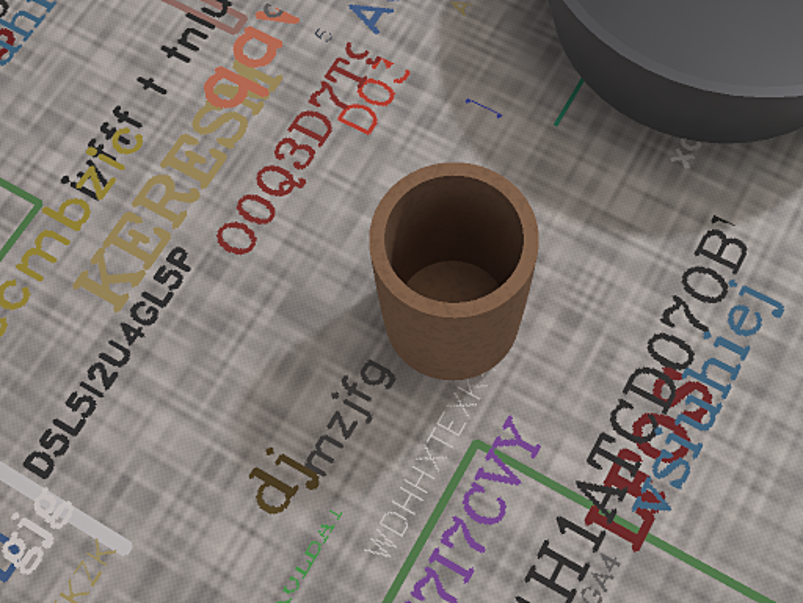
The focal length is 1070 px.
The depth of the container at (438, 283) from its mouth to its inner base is 0.05 meters.
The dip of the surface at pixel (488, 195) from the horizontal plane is 89°.
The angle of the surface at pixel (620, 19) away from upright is 90°.
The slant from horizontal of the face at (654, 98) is 77°.
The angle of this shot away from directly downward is 21°.
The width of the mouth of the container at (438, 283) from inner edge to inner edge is 0.03 meters.
